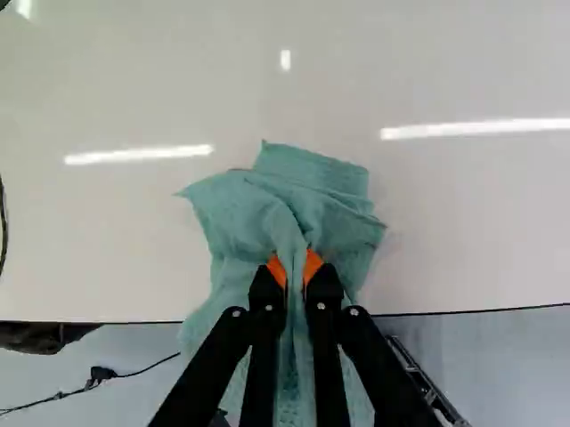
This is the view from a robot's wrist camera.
- Let me know the depth of the spot at pixel (416, 269).
- 0.197 m
- Point to a green towel. Answer "null" if you can't see it.
- (329, 200)
- Estimate the distance that separates the spot at pixel (77, 13) and the spot at pixel (462, 63).
- 0.486 m
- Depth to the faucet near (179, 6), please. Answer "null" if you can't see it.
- null
